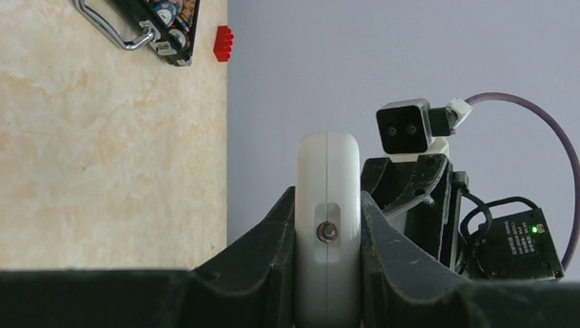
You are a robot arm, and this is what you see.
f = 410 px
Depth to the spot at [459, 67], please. Roughly 817 mm
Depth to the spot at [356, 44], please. Roughly 857 mm
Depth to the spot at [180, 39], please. Roughly 582 mm
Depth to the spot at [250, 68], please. Roughly 895 mm
